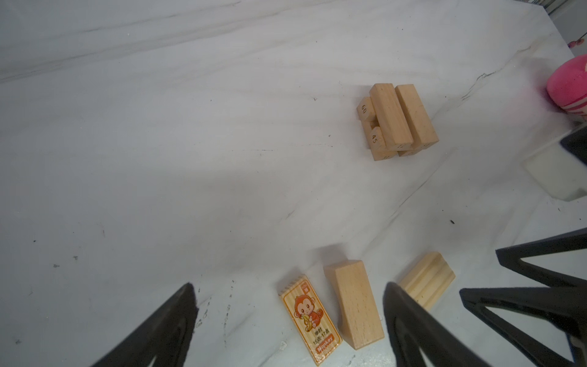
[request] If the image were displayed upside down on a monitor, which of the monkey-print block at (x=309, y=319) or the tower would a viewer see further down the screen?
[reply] the tower
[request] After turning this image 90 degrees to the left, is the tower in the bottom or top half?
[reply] top
